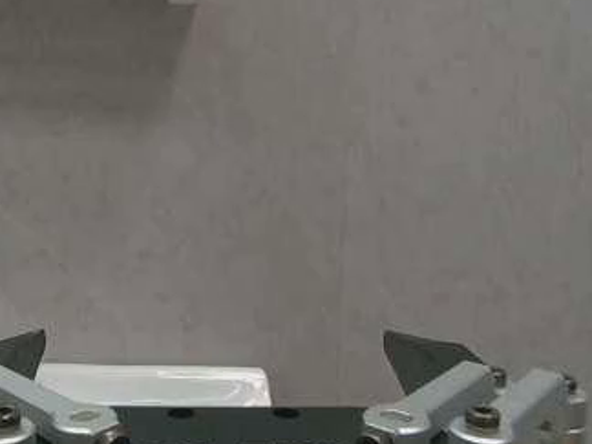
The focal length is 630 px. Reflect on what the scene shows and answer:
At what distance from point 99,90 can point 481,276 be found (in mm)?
456

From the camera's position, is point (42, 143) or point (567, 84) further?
point (567, 84)

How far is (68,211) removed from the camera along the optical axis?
598mm

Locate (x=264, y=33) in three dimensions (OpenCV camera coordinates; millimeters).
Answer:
(-34, -198, 645)

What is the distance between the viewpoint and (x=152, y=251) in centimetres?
62.6

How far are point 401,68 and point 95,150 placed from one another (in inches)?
13.23

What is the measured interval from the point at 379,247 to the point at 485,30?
266mm

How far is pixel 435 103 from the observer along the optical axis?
2.310ft

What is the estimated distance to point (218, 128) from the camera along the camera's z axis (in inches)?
25.14

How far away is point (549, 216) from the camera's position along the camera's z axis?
0.750 m

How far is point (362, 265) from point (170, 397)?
24.2 cm

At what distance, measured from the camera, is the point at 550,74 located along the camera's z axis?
2.425 feet

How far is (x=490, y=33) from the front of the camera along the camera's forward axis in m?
0.716

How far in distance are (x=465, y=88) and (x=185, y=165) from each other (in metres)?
0.317

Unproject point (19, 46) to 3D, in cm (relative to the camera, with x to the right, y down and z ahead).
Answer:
(-27.4, -17.4, 57.3)

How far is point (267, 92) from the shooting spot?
0.651 m

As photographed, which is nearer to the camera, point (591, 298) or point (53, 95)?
point (53, 95)

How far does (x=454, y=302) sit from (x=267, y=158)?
0.848 feet

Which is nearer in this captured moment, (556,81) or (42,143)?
(42,143)

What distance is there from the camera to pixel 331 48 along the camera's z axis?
0.667m

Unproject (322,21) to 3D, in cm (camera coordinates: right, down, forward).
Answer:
(2.6, -21.4, 66.2)
